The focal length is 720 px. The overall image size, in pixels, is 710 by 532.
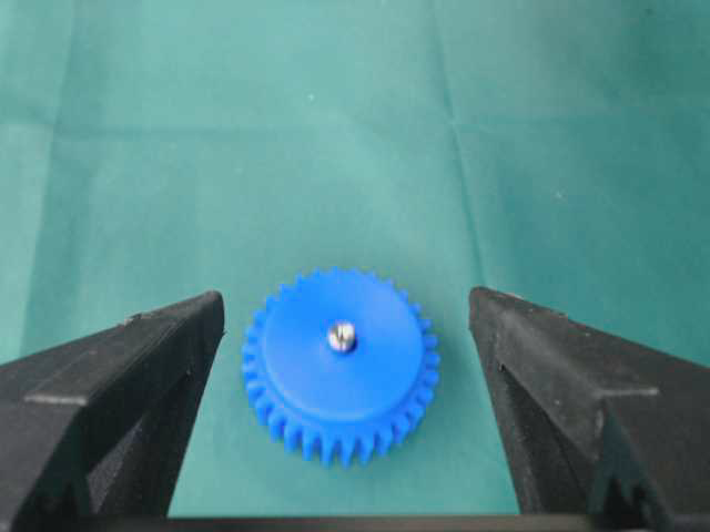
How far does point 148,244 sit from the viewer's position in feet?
1.270

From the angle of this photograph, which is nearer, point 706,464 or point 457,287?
point 706,464

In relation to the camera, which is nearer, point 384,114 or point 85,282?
point 85,282

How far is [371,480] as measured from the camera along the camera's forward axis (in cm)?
33.5

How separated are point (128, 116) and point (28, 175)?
0.217 ft

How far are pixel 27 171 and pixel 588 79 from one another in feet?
1.132

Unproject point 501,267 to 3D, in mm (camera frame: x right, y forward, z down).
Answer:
(82, 392, -5)

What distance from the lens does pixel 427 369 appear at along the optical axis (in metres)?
0.335

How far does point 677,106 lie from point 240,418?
0.331 meters

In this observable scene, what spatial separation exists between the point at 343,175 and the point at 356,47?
0.102 m

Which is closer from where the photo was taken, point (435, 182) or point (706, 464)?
point (706, 464)

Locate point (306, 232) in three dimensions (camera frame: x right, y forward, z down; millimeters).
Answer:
(-24, 396, -25)

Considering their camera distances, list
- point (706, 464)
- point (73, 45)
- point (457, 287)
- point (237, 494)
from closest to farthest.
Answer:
point (706, 464), point (237, 494), point (457, 287), point (73, 45)

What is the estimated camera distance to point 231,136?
42.4cm

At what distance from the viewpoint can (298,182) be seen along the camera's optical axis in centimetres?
41.1

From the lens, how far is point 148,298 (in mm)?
372

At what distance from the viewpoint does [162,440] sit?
0.127 m

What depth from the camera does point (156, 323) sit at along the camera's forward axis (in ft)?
0.392

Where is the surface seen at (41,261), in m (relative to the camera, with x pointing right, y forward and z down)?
(-0.162, 0.379, -0.008)

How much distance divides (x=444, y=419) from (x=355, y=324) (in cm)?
6.7

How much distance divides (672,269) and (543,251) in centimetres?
7.2

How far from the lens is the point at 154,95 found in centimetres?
43.5

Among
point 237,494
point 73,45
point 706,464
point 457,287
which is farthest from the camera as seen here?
point 73,45
